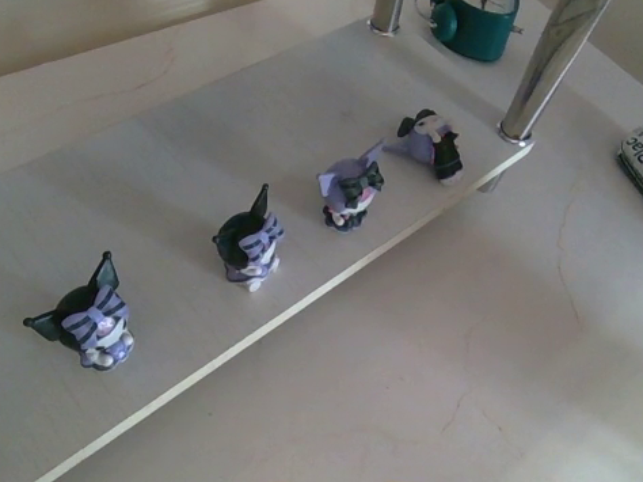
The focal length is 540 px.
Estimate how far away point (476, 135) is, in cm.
44.3
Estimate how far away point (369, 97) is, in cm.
44.7
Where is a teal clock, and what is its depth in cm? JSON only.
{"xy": [472, 18], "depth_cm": 55.5}
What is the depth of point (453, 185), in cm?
41.3
